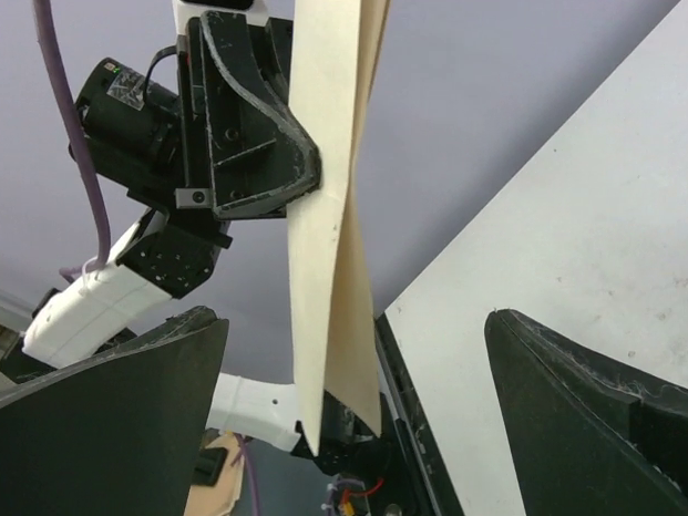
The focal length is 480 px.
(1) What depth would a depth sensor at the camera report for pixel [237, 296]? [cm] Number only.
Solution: 81.2
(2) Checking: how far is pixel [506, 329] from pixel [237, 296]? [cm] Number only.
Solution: 72.0
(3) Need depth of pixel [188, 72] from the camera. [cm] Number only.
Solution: 24.6
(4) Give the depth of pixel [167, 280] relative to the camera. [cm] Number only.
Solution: 38.6
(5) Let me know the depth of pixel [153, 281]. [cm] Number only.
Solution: 38.9
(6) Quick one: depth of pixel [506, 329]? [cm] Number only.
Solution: 12.9
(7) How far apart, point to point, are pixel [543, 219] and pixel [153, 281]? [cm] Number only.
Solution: 50.2
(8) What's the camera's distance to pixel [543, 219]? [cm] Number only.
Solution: 64.6
